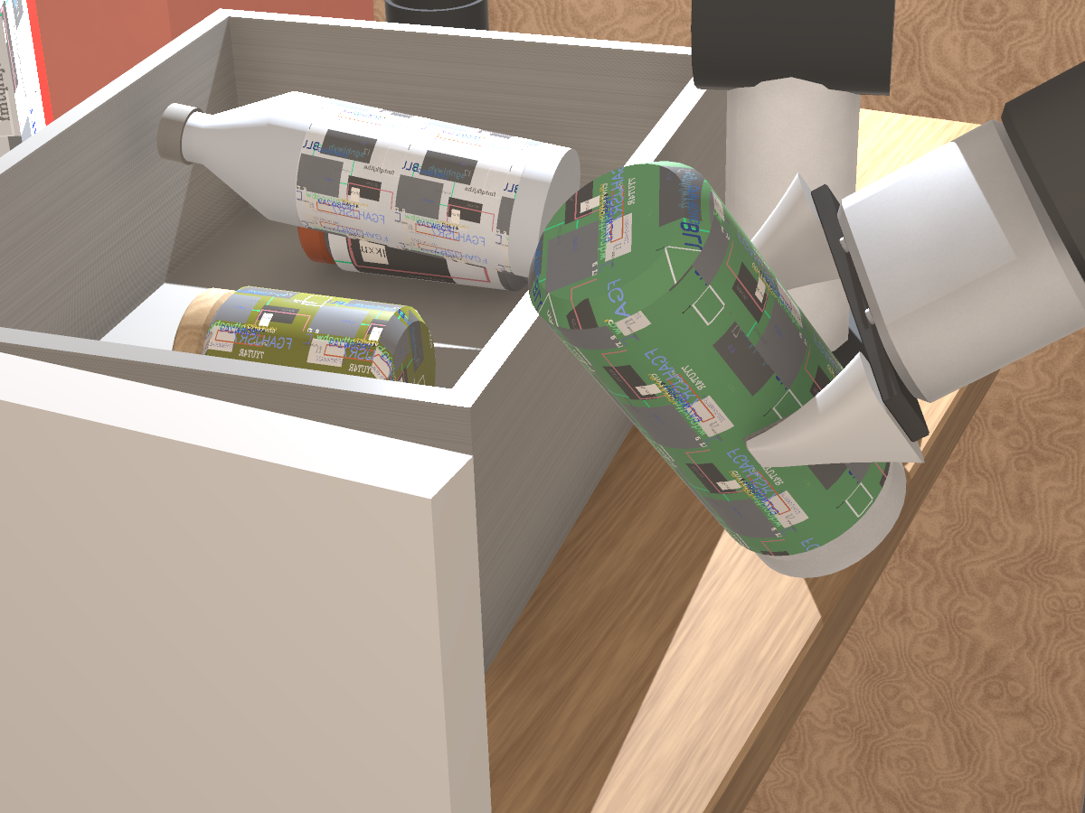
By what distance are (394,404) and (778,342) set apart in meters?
0.186

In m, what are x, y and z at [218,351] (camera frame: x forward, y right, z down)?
(0.906, -0.145, -0.024)

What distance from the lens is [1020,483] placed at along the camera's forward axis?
1.572 m

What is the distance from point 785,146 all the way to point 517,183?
146 mm

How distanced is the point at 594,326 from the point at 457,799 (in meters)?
0.156

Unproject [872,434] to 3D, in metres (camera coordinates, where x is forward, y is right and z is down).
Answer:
(0.592, 0.096, 0.008)

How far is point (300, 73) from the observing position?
44.88 inches

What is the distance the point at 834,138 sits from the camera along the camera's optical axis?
89.2 cm

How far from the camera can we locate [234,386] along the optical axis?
763 millimetres

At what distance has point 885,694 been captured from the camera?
5.645 ft

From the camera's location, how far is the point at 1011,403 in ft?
5.064

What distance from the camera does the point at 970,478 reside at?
5.213 ft

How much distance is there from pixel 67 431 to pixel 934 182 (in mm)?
282

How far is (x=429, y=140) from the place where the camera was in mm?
993

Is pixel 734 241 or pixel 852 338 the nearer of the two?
pixel 734 241

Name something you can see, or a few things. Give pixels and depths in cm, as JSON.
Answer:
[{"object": "jar", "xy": [706, 360], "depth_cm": 59.2}]

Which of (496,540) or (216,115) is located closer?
(496,540)
